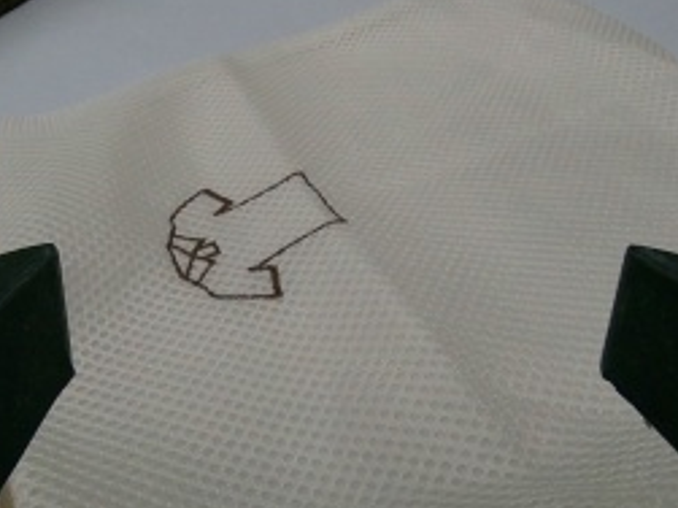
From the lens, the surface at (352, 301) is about 19.1 cm away.
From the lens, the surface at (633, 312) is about 9.1 cm away.
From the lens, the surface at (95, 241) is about 20.7 cm away.
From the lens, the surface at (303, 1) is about 37.2 cm away.
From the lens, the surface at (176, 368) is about 17.7 cm away.
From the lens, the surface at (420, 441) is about 15.8 cm away.
